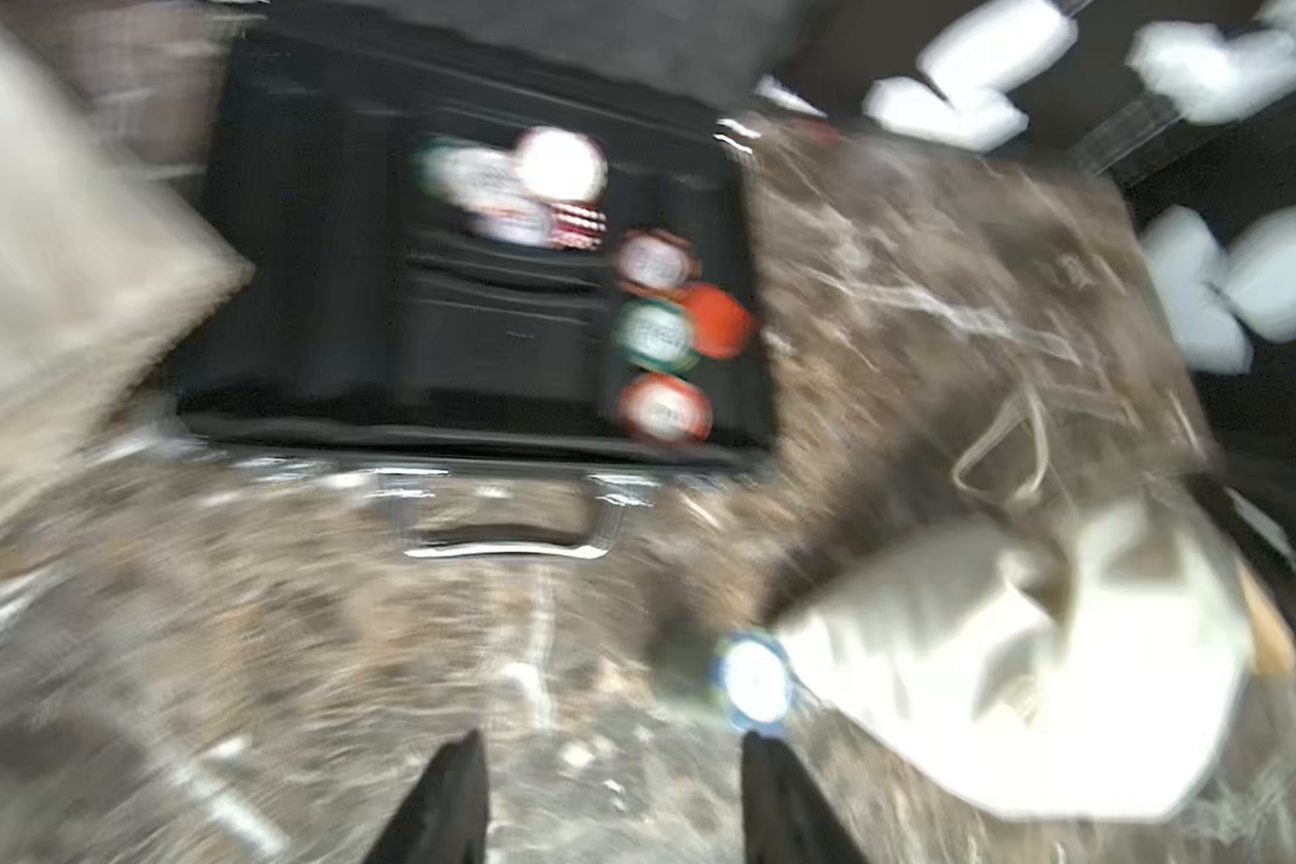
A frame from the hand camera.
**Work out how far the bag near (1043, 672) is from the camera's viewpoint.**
Looking through the camera, the bag near (1043, 672) is about 28 cm away.

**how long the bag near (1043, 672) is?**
The longest visible dimension of the bag near (1043, 672) is 20 cm.

